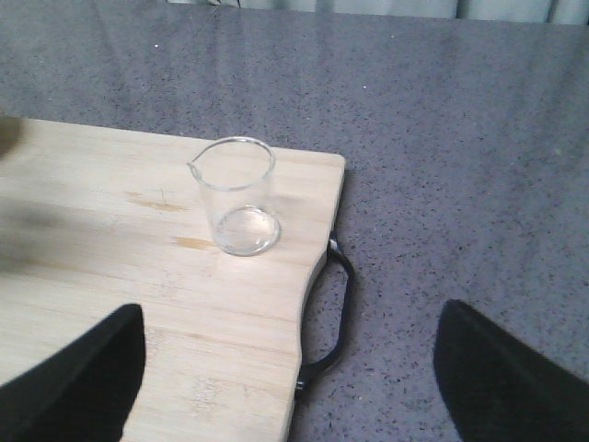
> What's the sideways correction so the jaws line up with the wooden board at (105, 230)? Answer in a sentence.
Seen from the wrist camera, the wooden board is offset from the fingertips by 0.130 meters left.
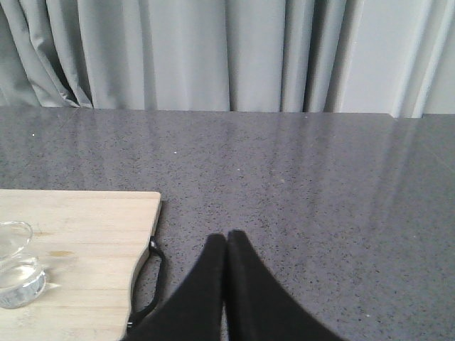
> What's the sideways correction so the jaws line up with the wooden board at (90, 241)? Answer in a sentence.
Seen from the wrist camera, the wooden board is offset from the fingertips by 0.148 meters left.
